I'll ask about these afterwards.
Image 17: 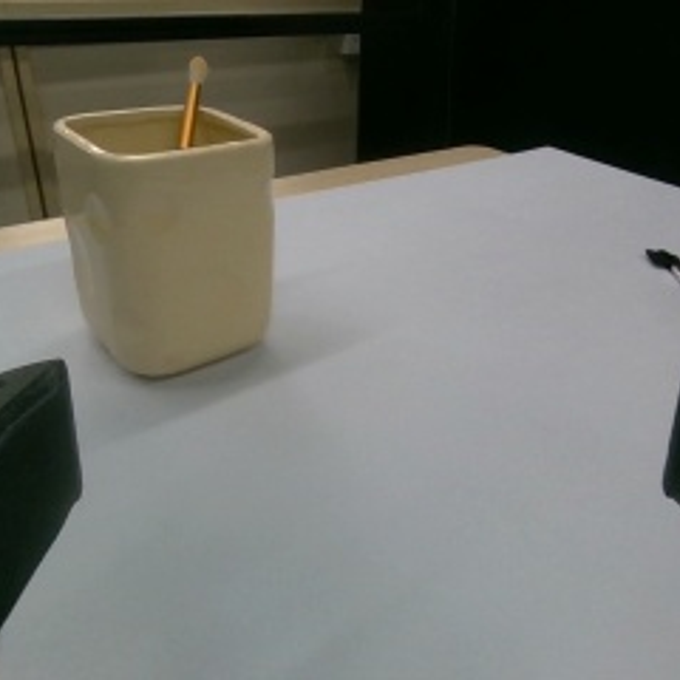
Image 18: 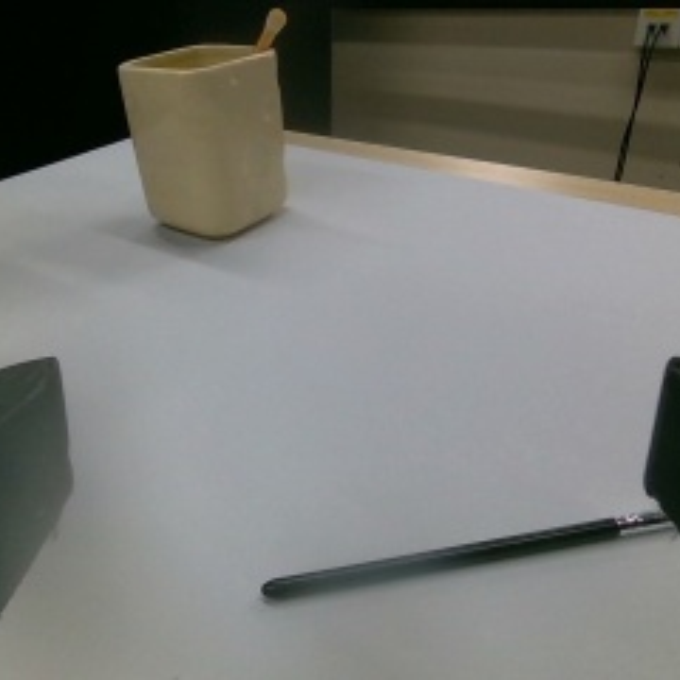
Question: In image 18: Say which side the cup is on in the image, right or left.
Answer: left

